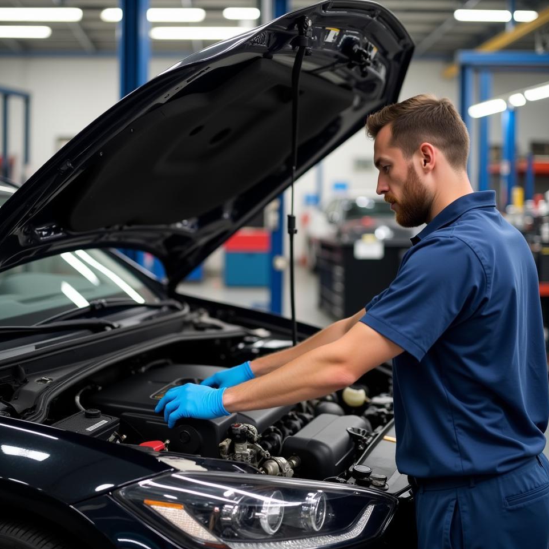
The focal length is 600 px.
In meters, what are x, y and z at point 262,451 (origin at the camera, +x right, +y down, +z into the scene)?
(-0.03, 0.45, 1.51)

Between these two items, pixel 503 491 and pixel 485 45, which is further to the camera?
pixel 485 45

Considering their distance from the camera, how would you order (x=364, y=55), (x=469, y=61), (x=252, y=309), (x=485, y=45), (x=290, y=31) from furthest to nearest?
(x=485, y=45)
(x=469, y=61)
(x=252, y=309)
(x=364, y=55)
(x=290, y=31)

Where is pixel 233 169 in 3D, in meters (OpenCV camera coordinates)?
(-0.15, -0.39, 2.21)

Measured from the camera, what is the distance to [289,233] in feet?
6.40

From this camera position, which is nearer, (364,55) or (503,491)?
(503,491)

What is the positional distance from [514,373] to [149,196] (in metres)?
1.33

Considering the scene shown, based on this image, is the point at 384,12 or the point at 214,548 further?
the point at 384,12

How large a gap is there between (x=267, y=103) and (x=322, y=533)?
1.26 m

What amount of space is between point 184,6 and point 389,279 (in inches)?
296

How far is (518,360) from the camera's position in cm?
121

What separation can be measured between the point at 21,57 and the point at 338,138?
13701mm

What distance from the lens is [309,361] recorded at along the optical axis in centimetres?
120

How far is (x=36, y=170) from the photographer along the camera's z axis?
1398 millimetres

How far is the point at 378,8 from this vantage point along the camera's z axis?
1.63 metres

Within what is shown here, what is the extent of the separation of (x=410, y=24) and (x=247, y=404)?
488 inches

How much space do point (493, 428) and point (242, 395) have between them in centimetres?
51

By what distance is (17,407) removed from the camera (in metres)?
1.40

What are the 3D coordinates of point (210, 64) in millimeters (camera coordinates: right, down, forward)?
(-144, -473, 1347)

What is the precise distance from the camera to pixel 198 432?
148 cm

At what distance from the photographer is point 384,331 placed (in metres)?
1.14

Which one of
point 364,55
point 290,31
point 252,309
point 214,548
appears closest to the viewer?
point 214,548

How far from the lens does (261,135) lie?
208 centimetres
